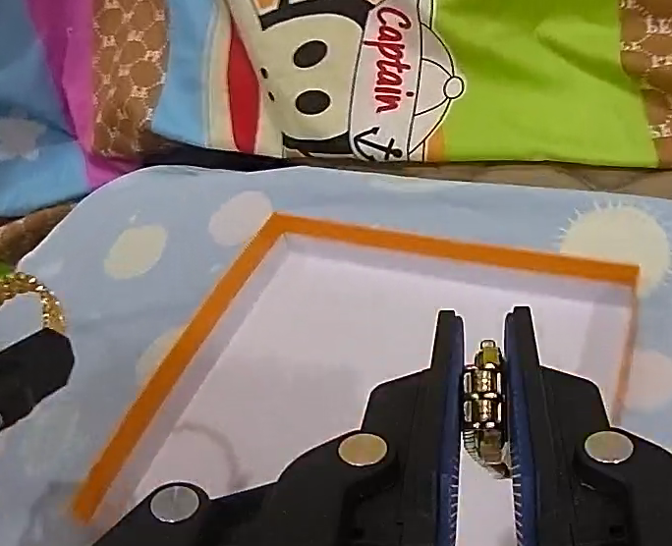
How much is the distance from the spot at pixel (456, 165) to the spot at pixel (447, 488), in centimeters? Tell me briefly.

Just about 37.4 cm.

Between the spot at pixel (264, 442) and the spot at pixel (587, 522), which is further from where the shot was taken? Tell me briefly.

The spot at pixel (264, 442) is the farther one.

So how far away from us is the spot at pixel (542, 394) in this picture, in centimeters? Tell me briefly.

I'd estimate 8.8 cm.

